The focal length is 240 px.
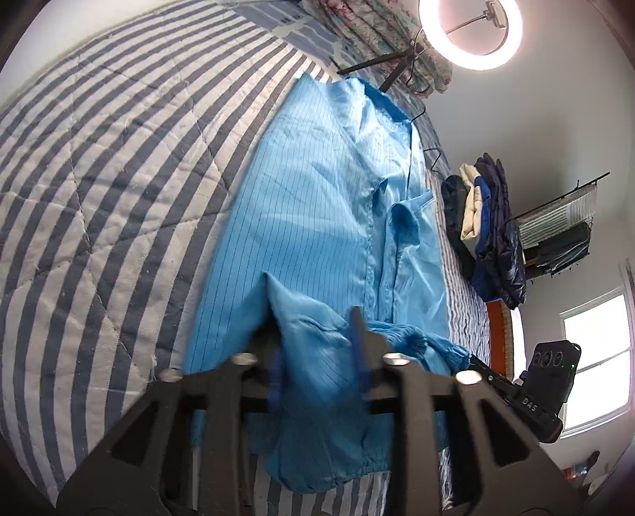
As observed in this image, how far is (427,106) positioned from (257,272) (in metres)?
1.747

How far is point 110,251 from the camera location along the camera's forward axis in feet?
0.325

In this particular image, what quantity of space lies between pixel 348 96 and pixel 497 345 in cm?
188.2

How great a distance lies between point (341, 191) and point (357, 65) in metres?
0.421

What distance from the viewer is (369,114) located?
35.0 centimetres

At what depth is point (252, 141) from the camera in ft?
0.639

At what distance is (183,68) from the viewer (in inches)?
6.35

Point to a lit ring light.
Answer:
(470,31)

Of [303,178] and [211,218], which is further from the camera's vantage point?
[303,178]

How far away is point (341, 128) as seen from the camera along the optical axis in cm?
28.5

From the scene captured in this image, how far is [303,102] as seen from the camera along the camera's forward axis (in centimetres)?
25.2

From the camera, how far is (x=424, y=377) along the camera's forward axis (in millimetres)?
67

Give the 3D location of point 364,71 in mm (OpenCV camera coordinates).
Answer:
(147, -561, 601)

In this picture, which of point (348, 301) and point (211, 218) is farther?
point (348, 301)

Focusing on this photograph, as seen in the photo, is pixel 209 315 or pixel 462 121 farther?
pixel 462 121

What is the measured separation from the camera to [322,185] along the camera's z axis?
0.717ft

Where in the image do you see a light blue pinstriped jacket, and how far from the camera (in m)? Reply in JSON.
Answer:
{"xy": [310, 198], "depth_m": 0.201}

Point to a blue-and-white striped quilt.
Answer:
(99, 178)

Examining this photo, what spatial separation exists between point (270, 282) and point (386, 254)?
0.159 metres

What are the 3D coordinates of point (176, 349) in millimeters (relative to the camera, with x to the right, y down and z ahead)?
(-77, 54, 110)
